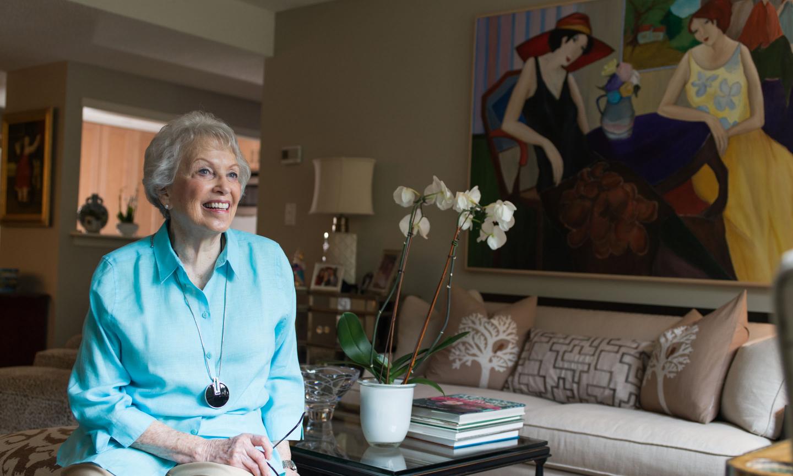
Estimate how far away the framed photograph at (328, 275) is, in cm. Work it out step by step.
Edges: (311, 277), (342, 277)
True span ≈ 17.7 cm
Span in the image = 342 − 311 = 31 px
Focal length ≈ 800 px
Distance = focal length × true span ÷ span in the image = 800 × 17.7 ÷ 31 = 456.8 cm
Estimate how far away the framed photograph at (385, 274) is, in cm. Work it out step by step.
Edges: (396, 249), (377, 293)
True span ≈ 26.7 cm
Span in the image = √((396 − 377)² + (293 − 249)²) = 48 px
Distance = focal length × true span ÷ span in the image = 800 × 26.7 ÷ 48 = 445.0 cm
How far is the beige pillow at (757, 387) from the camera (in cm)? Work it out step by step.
Edges: (771, 336), (751, 433)
True span ≈ 33.9 cm
Span in the image = √((771 − 751)² + (433 − 336)²) = 99 px
Distance = focal length × true span ÷ span in the image = 800 × 33.9 ÷ 99 = 273.9 cm
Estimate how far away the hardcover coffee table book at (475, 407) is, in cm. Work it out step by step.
Edges: (412, 409), (525, 409)
True span ≈ 33.9 cm
Span in the image = 525 − 412 = 113 px
Distance = focal length × true span ÷ span in the image = 800 × 33.9 ÷ 113 = 240.0 cm
